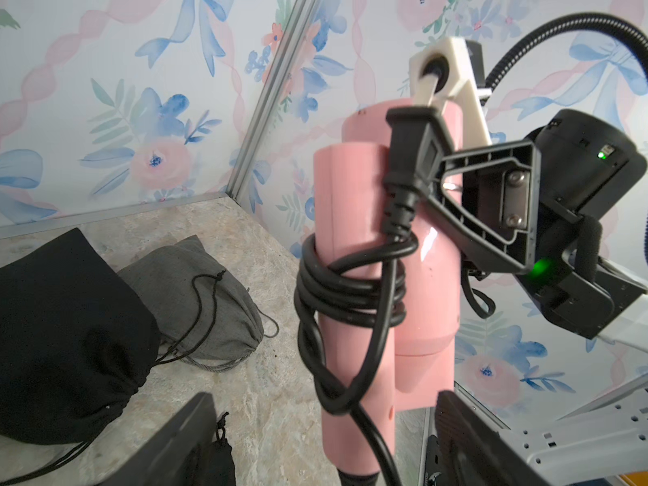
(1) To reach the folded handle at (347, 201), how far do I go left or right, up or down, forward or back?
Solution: right by 0.008 metres; up by 0.057 metres; forward by 0.034 metres
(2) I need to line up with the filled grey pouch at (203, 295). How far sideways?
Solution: left by 0.188 metres
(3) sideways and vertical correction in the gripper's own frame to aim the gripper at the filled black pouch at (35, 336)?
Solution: left by 0.277 metres; down by 0.099 metres
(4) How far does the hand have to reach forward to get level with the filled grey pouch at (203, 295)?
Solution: 0.280 metres
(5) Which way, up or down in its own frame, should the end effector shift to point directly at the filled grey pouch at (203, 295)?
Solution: down
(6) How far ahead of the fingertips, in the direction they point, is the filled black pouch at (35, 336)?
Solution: 0.132 metres
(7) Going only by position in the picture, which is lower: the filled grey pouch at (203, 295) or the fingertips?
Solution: the fingertips
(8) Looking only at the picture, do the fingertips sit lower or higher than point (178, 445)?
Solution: higher
